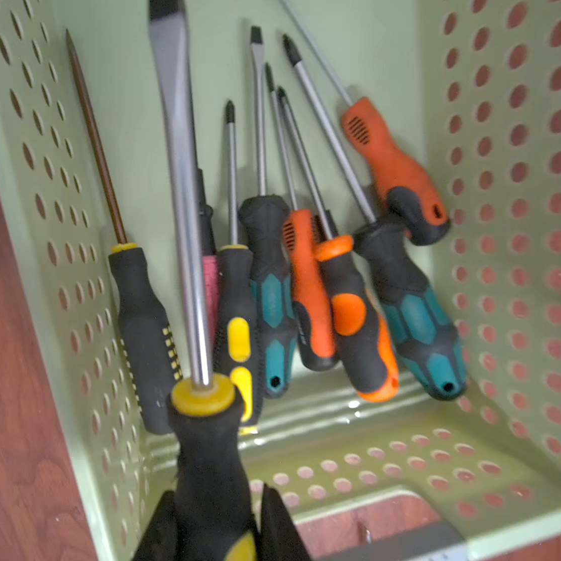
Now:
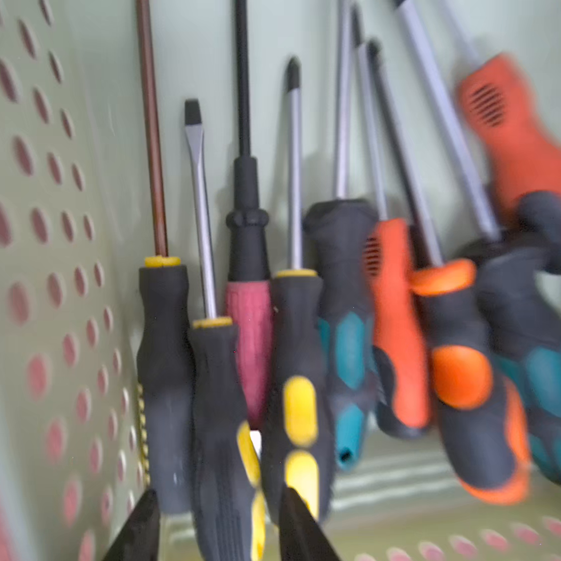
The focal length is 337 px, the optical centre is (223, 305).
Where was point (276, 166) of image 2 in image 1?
[220, 177]
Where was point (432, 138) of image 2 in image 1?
[327, 154]
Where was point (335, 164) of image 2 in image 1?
[258, 172]
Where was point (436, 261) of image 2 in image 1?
[329, 236]
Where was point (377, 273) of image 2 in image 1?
[293, 248]
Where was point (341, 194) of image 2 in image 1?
[263, 193]
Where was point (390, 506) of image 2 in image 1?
[323, 432]
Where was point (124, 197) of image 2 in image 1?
[108, 201]
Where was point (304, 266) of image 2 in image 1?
[239, 243]
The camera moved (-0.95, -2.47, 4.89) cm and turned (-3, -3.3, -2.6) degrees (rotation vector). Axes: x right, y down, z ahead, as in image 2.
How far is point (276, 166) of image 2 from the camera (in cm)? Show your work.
Match in image 1: (220, 177)
Lens distortion: small, but non-square pixels can throw off triangulation
Depth ≈ 13.4 cm
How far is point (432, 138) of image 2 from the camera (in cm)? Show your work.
Match in image 1: (327, 154)
Lens distortion: small, but non-square pixels can throw off triangulation
Depth ≈ 13.4 cm
